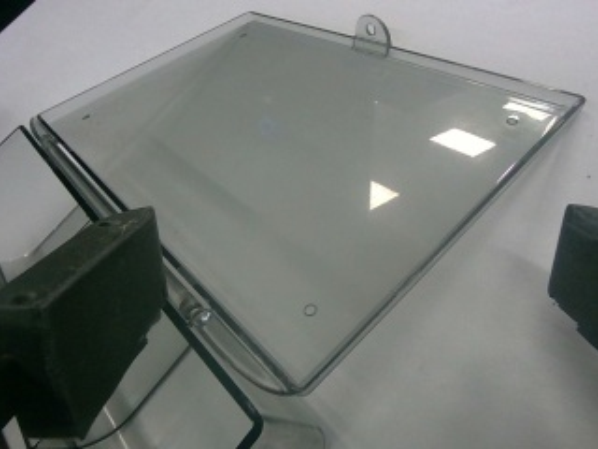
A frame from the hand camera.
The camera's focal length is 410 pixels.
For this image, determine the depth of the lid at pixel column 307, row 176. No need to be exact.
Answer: 16 centimetres
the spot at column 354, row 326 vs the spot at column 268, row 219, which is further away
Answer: the spot at column 268, row 219
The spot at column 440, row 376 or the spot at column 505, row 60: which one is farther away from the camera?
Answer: the spot at column 505, row 60
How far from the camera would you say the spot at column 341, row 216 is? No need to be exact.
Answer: 15 centimetres
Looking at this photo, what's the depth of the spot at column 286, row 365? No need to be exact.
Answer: 13 centimetres
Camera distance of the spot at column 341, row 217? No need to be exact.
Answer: 15 centimetres
